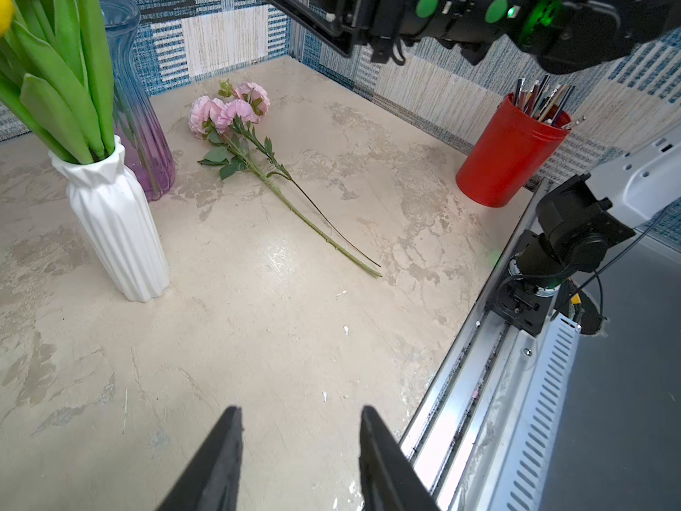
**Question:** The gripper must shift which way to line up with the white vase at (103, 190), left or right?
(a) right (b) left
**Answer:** (b)

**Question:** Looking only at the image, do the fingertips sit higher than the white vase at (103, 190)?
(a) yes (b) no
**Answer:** (b)

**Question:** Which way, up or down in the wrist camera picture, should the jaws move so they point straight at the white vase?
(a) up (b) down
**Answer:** (a)

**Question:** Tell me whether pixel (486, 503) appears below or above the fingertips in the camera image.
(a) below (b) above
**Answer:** (a)

